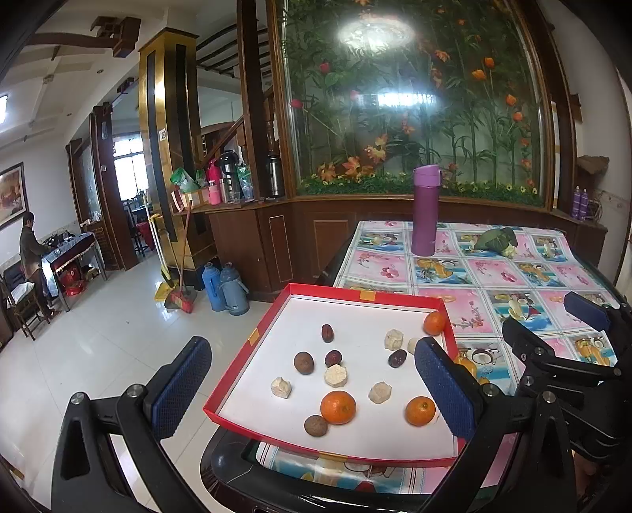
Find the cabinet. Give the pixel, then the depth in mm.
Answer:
(276, 244), 1651 mm

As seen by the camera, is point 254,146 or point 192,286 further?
point 192,286

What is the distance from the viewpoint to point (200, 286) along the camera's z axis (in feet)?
6.628

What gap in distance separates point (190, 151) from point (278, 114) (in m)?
0.975

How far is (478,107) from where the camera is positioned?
99.2 cm

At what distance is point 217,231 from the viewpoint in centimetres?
167.2

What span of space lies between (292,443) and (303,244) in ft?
5.032

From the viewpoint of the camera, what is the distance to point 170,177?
167.7 centimetres

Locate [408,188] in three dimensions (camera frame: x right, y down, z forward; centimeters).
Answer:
(58.8, -48.9, 137.0)

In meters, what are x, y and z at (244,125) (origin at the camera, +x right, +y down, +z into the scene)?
(-0.480, -0.984, 1.441)

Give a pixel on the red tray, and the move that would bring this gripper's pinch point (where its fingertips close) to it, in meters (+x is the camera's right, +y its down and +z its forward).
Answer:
(248, 367), offset (-0.083, 0.094, 0.156)

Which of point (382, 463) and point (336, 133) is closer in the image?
point (382, 463)

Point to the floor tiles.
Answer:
(98,347)

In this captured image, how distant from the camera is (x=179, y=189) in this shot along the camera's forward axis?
1.678 meters

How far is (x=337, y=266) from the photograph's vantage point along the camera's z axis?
55.7 cm

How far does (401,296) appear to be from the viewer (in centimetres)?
37.1

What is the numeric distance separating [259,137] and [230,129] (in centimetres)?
42.2

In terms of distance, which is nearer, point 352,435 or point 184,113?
point 352,435

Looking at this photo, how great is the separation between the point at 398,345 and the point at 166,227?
2.196 metres

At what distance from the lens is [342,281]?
0.473 meters
